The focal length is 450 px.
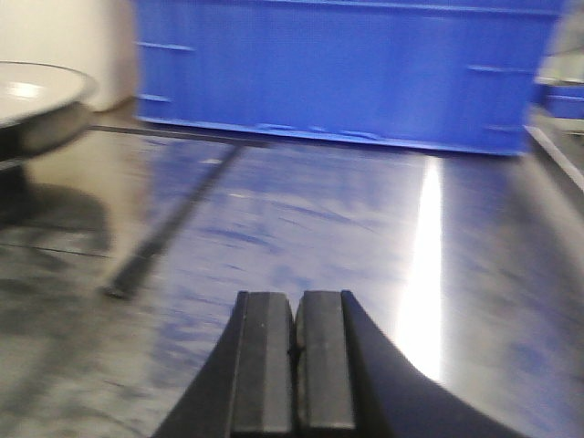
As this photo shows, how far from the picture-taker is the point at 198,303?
0.246 metres

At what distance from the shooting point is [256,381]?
0.083m

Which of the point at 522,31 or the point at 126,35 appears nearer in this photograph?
the point at 522,31

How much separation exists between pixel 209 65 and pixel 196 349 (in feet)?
1.090

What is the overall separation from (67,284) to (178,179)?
0.488ft

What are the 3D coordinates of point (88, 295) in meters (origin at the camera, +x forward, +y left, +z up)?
(0.251, 0.111, -0.050)

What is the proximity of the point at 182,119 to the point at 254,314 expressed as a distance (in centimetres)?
42.6

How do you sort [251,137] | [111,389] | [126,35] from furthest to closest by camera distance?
[126,35]
[251,137]
[111,389]

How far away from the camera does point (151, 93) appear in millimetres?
496

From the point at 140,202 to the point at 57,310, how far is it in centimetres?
12.5

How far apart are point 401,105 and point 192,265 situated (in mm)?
280

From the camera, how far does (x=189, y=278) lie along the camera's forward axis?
265 millimetres

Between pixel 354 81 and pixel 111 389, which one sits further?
pixel 354 81

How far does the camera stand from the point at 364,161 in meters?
0.435

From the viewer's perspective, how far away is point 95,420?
7.18 inches

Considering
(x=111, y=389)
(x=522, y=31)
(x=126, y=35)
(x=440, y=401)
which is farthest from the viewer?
(x=126, y=35)

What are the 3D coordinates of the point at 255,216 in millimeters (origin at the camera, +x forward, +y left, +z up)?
(334, 25, -9)

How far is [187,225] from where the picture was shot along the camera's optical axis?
319 millimetres

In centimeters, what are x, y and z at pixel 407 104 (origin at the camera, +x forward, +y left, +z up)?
(44.9, -11.7, 10.0)

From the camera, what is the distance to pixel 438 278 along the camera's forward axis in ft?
0.895

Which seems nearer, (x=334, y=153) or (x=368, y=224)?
(x=368, y=224)

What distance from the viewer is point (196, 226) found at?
1.044 feet

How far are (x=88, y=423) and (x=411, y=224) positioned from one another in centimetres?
23.6
